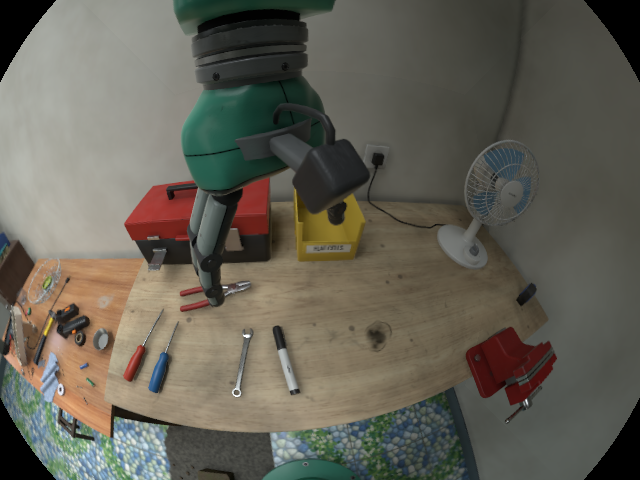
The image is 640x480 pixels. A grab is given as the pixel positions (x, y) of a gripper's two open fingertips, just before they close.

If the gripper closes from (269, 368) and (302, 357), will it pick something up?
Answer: Yes

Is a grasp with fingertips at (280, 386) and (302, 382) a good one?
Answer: No

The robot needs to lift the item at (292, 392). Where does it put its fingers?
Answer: [[274, 362], [295, 358]]

